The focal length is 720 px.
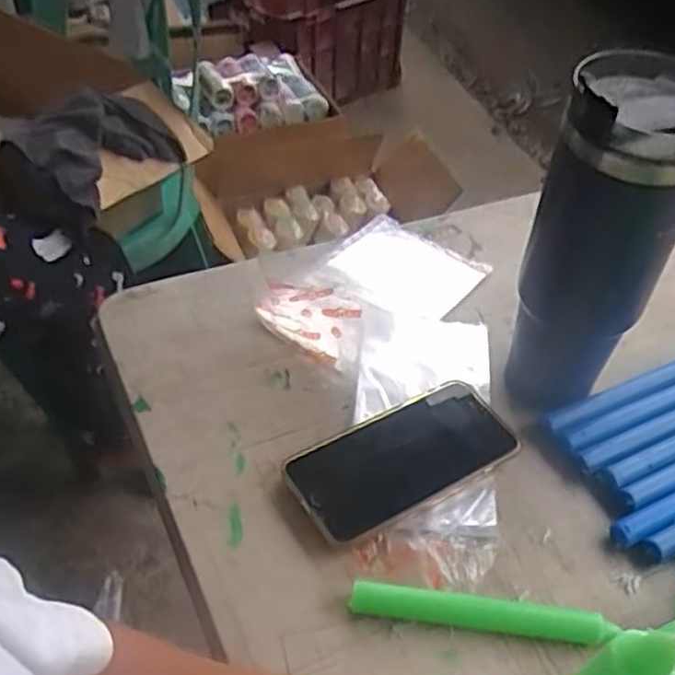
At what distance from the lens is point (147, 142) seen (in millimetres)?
1004

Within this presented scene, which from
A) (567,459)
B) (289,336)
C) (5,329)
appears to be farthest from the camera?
(5,329)

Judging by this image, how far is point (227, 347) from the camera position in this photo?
0.573 m

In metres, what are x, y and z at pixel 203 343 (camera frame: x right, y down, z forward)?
(-0.102, 0.009, 0.576)

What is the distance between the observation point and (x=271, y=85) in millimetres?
1547

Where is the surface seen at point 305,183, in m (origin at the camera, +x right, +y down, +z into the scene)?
(-0.060, -0.303, 1.579)

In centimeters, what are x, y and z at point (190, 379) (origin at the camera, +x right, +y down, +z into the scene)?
(-10.7, 3.4, 54.9)

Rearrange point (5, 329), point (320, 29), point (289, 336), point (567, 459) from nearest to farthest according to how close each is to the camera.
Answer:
point (567, 459) < point (289, 336) < point (5, 329) < point (320, 29)

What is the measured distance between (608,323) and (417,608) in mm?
223

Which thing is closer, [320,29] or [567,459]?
[567,459]

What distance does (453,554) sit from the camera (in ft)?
1.428

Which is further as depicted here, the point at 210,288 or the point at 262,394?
the point at 210,288

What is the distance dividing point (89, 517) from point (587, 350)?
3.253ft

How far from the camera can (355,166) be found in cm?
159.4

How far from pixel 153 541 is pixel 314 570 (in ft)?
2.873

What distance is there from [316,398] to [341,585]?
15.4 centimetres

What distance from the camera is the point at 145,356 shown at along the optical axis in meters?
0.566

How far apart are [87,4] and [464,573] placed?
5.824ft

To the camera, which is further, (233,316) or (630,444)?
(233,316)

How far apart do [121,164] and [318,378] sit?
55.5 centimetres

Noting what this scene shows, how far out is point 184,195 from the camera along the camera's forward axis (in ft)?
3.689

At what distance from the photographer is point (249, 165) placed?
4.870 feet

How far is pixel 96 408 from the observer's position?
43.15 inches
